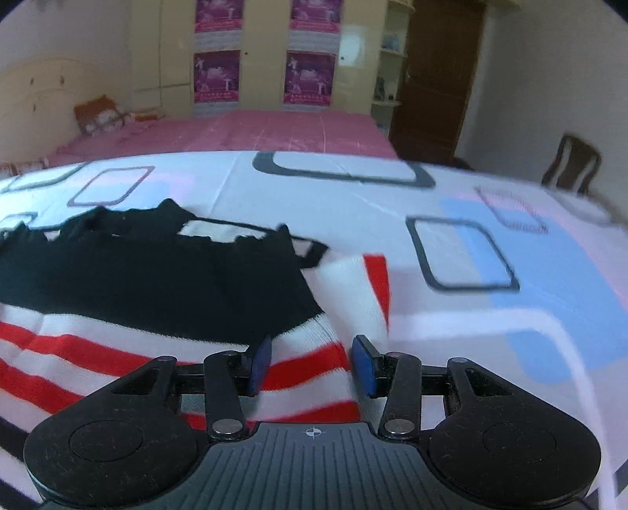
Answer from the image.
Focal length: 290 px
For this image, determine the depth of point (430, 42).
201.1 centimeters.

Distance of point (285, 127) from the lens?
Point (285, 127) sits about 130.5 centimeters away.

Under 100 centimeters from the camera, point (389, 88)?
No.

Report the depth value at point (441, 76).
225.6 centimeters from the camera.

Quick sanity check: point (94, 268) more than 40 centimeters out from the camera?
No.

